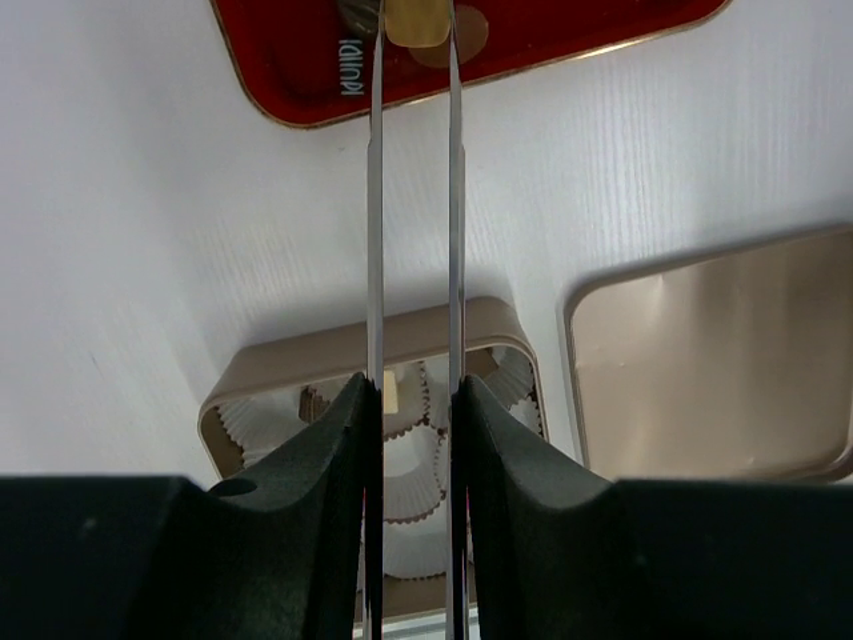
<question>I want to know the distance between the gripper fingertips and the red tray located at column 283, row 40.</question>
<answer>20.1 centimetres</answer>
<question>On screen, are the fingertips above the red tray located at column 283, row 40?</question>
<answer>no</answer>
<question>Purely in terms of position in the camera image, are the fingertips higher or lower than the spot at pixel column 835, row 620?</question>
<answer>higher</answer>
